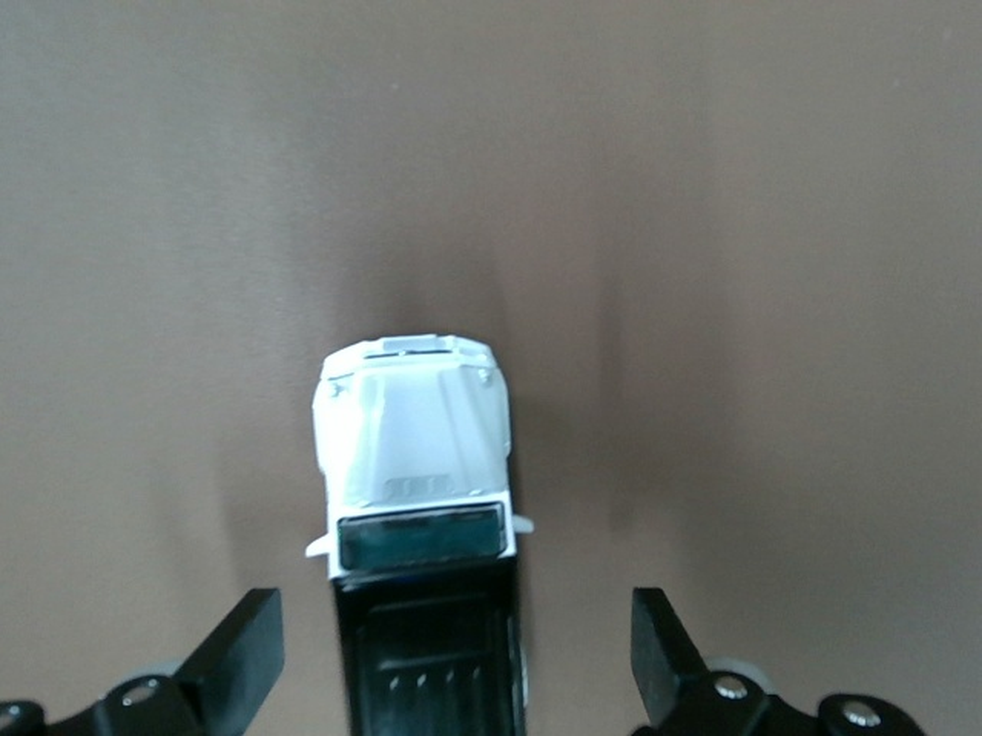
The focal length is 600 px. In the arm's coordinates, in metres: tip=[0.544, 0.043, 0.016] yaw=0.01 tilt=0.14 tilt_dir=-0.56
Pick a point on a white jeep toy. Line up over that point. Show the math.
White jeep toy: at (422, 537)
Spot straight below the gripper: (458, 599)
Gap right in the picture ≈ -0.009 m
Gap up in the picture ≈ 0.027 m
Picture right, in the arm's axes = (cos(yaw), sin(yaw)) = (cos(0.01), sin(0.01)) = (1.000, 0.010)
Picture up, in the arm's axes = (-sin(yaw), cos(yaw)) = (-0.010, 1.000)
Move = gap right · picture right + gap up · picture up = -0.009 · (1.000, 0.010) + 0.027 · (-0.010, 1.000) = (-0.009, 0.027) m
New position = tip + move = (0.544, 0.043) + (-0.009, 0.027) = (0.535, 0.070) m
Length of the move = √((-0.009)² + 0.027²) = 0.028 m
Already lined up (within 0.02 m)? 0.028 ≥ 0.02, so no
